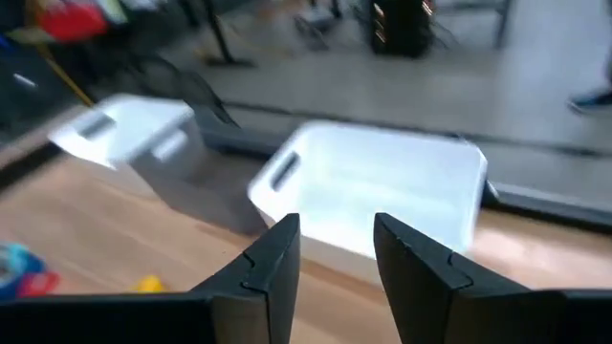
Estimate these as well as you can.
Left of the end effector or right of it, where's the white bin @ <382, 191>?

Right

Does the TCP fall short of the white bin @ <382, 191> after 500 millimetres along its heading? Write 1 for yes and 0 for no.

0

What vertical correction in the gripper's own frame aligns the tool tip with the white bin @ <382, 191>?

Down 97 millimetres

